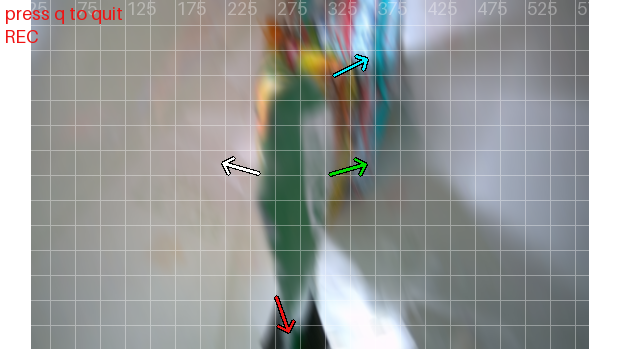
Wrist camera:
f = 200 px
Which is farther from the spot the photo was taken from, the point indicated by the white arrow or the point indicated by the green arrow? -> the point indicated by the white arrow
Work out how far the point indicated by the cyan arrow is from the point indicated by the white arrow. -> 0.201 m
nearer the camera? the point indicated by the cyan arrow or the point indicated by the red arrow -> the point indicated by the red arrow
